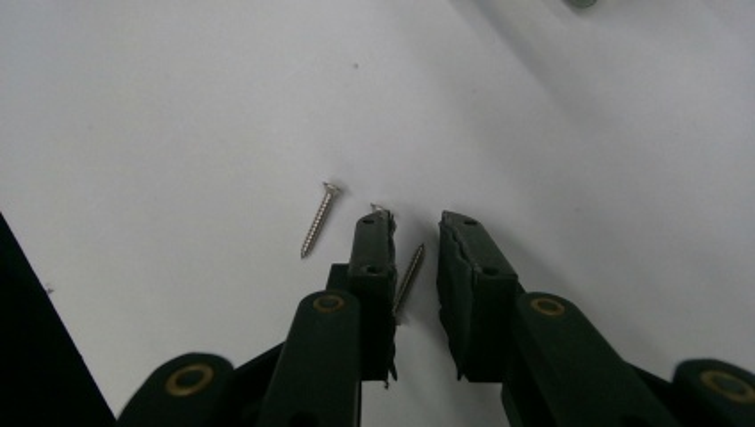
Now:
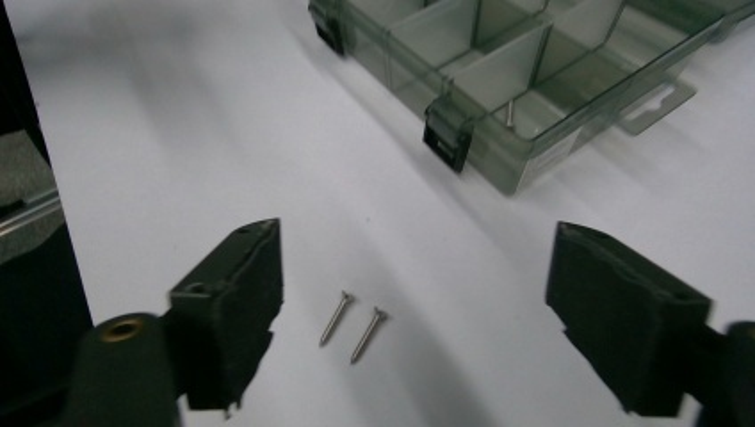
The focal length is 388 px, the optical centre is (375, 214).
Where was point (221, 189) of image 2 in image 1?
[135, 31]
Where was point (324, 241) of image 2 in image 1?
[293, 105]
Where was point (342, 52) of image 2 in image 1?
out of view
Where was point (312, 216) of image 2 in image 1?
[272, 66]
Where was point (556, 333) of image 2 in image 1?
[636, 233]
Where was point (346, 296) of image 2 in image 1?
[329, 189]
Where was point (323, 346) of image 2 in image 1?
[306, 257]
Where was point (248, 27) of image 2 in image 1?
out of view
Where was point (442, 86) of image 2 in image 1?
out of view
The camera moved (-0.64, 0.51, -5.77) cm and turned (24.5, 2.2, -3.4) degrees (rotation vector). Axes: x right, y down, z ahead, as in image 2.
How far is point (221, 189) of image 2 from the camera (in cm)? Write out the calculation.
In image 1: (135, 31)
Lens distortion: small
Corrected for the turn = (135, 31) rotated by (-24.5, -2.2, 3.4) degrees = (146, 194)
Shift in x = 146 - 221 = -75 px
Pixels from centre = 146 - 375 = -229 px
Depth = (focal length * move right - pixels from centre * move ahead) / shift = (388 * (-0.64) - (-229) * (-5.77)) / (-75) = (-248.32 - 1321.33) / (-75) = -1569.65 / (-75) = 20.9 cm
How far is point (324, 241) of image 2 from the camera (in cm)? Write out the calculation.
In image 1: (293, 105)
Lens distortion: small
Corrected for the turn = (293, 105) rotated by (-24.5, -2.2, 3.4) degrees = (281, 269)
Shift in x = 281 - 324 = -43 px
Pixels from centre = 281 - 375 = -94 px
Depth = (focal length * move right - pixels from centre * move ahead) / shift = (388 * (-0.64) - (-94) * (-5.77)) / (-43) = (-248.32 - 542.38) / (-43) = -790.7 / (-43) = 18.4 cm
